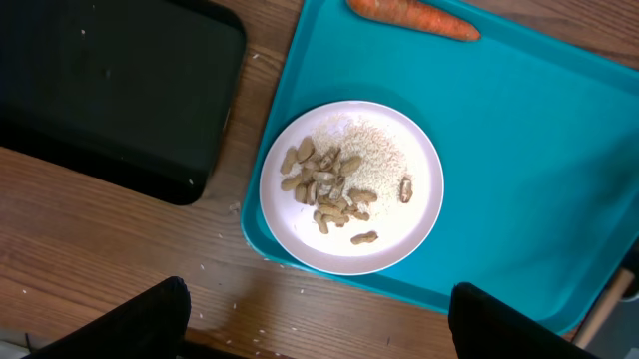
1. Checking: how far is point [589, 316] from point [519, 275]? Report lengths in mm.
Approximately 108mm.
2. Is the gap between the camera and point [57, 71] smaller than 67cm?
Yes.
